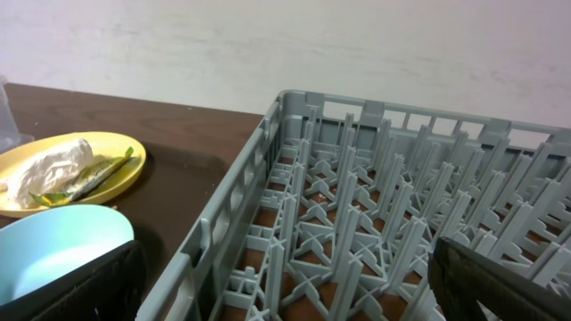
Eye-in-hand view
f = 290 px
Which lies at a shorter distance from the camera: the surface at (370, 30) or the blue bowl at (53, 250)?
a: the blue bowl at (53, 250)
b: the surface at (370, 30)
a
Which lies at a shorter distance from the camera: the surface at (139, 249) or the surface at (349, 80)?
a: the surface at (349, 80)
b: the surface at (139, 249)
b
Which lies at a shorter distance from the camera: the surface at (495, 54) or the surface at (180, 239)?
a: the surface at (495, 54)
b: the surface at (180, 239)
b
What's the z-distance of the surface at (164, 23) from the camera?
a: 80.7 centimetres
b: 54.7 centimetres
b
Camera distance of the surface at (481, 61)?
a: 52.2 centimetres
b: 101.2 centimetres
a
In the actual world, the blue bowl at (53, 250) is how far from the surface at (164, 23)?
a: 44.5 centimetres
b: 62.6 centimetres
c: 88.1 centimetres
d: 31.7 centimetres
a
